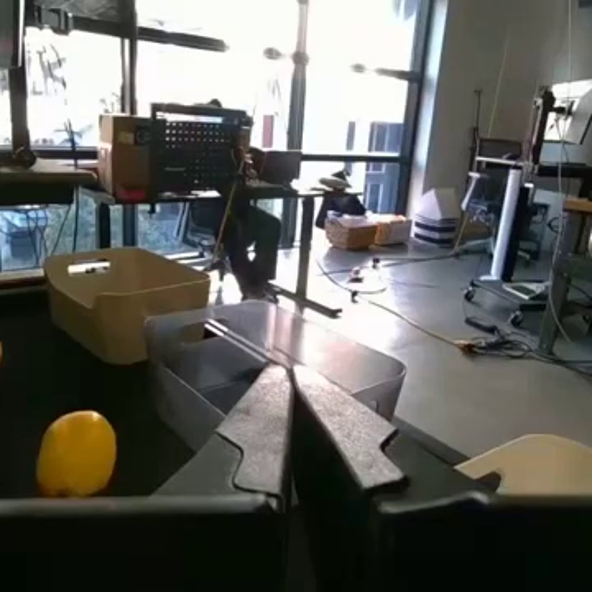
Compared with the jaws, is the yellow lemon @ x=78, y=446 on the left or the right? Reply in plain English.
Answer: To center on the yellow lemon @ x=78, y=446, the arm must translate left.
Find: distance between gripper tips and the white bin @ x=206, y=369. Reply in plain English.
Answer: The separation between the fingertips and the white bin @ x=206, y=369 measures 41.1 cm.
how far in front of the tool tip is the yellow lemon @ x=78, y=446, along the approach
Reply in plain English.
Answer: The approach-axis offset between the TCP and the yellow lemon @ x=78, y=446 is 19.8 cm.
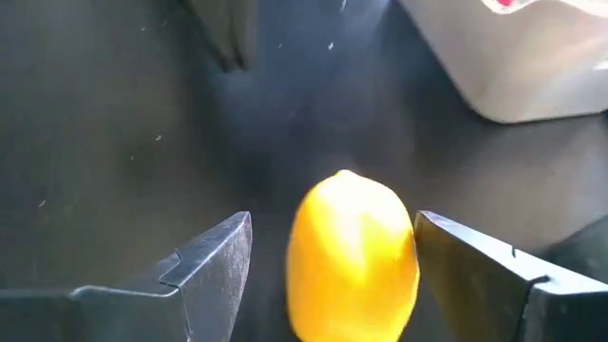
Find: distance between gripper tips and the lemon. Reply in plain English.
Answer: The separation between the fingertips and the lemon measures 1.8 cm.
